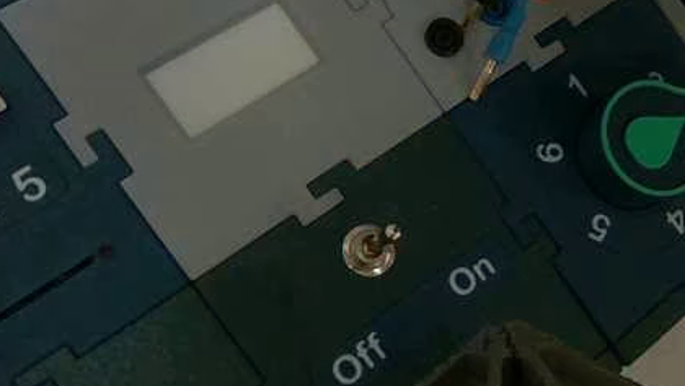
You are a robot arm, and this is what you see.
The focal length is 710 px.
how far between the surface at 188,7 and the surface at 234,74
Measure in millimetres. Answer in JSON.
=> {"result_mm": 26}
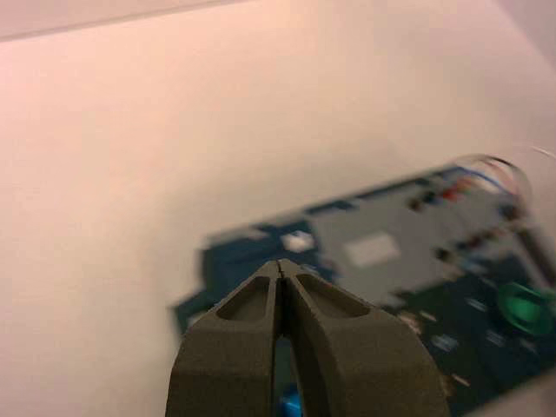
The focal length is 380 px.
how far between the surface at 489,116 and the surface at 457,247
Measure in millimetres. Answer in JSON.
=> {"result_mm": 313}
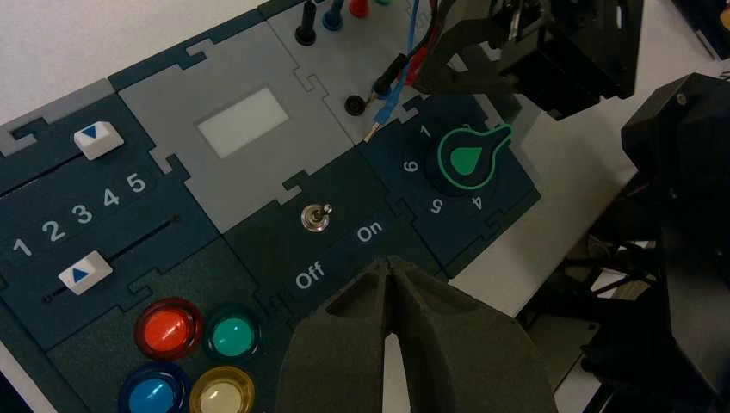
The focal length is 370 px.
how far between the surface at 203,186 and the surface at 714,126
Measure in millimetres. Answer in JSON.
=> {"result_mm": 356}
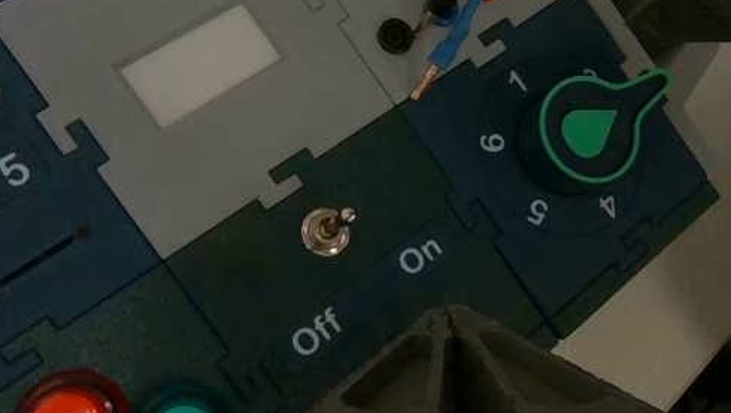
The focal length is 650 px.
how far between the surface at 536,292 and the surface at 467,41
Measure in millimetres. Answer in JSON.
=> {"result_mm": 101}
